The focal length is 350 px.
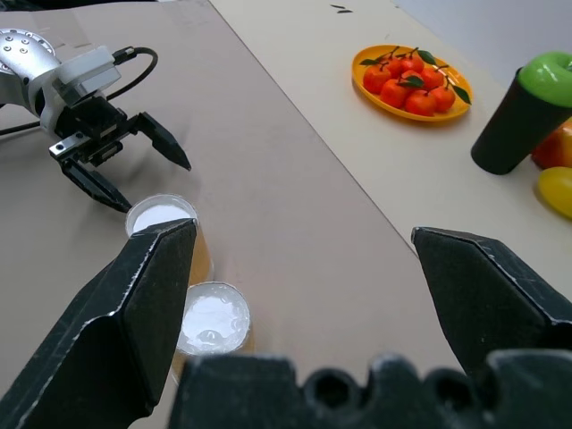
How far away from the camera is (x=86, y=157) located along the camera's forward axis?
320mm

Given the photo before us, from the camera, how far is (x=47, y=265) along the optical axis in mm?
305

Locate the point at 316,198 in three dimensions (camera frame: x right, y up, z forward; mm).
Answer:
(38, 15, 406)

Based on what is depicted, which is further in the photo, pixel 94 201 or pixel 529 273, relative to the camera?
pixel 94 201

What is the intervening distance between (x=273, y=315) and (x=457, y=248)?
252 millimetres

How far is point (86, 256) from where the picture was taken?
316 millimetres

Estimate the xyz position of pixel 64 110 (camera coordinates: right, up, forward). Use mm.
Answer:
(-192, 89, 307)

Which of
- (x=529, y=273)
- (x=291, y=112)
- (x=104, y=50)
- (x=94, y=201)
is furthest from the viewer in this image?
(x=291, y=112)

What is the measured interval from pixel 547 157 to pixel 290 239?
38.2cm

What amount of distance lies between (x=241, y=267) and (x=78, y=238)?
0.155 metres

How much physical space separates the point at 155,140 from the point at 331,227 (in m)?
0.203

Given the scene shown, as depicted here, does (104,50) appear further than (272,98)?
No

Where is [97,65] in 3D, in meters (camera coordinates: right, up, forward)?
(-0.151, 0.119, 0.284)

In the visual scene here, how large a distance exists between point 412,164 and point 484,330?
42.6 cm

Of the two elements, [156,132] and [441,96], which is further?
[441,96]

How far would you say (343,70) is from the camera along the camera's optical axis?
584mm

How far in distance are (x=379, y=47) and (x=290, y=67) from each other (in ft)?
0.538

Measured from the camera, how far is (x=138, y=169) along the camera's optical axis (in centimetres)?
38.7

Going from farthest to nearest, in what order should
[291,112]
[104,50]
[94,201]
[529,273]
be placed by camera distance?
[291,112], [94,201], [104,50], [529,273]

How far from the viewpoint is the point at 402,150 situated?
1.581 ft

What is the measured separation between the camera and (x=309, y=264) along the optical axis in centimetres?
35.1

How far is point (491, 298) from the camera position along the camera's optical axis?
0.069 m

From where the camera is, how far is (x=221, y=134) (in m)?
0.445
